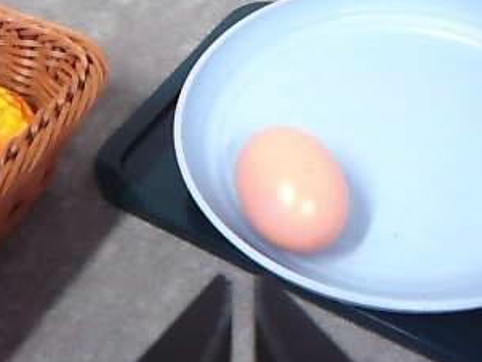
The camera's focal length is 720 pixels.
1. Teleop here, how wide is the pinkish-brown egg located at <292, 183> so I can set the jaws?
5 centimeters
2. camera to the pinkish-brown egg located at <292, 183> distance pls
About 28 centimeters from the camera.
